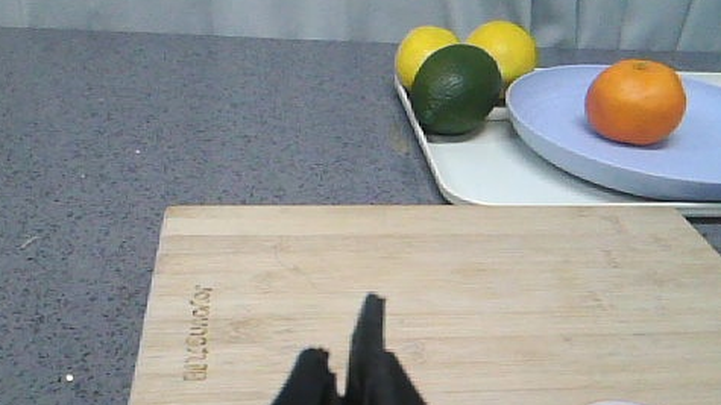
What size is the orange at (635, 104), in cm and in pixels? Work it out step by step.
Real size ≈ 6.6 cm
Endpoints: (635, 59), (635, 144)
Apparent size = 144 − 59 = 85 px
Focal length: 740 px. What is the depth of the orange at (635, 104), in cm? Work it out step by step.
Distance from the camera = focal length × real size ÷ apparent size = 740 × 6.6 ÷ 85 = 57.5 cm
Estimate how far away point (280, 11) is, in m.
0.780
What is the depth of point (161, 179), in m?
0.511
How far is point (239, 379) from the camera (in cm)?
32.7
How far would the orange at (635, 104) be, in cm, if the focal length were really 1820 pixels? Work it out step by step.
Distance from the camera = focal length × real size ÷ apparent size = 1820 × 6.6 ÷ 85 = 141.3 cm
